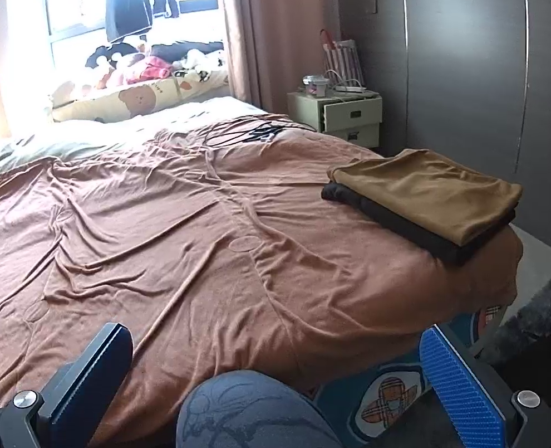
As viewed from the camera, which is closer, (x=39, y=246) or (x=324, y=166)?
(x=39, y=246)

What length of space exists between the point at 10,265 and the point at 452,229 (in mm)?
737

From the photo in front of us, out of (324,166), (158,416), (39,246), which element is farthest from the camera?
(324,166)

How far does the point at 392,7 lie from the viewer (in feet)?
4.805

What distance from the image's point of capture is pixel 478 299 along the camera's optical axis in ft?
1.620

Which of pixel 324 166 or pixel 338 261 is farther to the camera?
pixel 324 166

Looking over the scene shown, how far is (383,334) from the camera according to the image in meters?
0.380

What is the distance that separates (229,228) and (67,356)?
317 millimetres

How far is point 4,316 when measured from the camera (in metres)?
0.391

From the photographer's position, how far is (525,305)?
84.1cm

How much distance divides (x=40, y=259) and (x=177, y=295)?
30.7cm

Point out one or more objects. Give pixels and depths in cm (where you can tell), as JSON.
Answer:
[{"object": "tan folded garment", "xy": [437, 190], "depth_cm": 55.5}, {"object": "black folded garment", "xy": [414, 230], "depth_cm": 48.7}, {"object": "cream nightstand", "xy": [341, 117]}]

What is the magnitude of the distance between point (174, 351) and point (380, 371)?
276 mm

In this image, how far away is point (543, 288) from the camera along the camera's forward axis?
88.6cm

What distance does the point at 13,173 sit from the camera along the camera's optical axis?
2.924ft

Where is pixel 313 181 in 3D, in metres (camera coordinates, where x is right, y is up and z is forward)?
(0.078, 0.087, 0.716)

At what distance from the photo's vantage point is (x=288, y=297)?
1.361 ft

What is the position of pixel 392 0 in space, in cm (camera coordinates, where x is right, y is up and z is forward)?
(58.3, 112.5, 144.5)
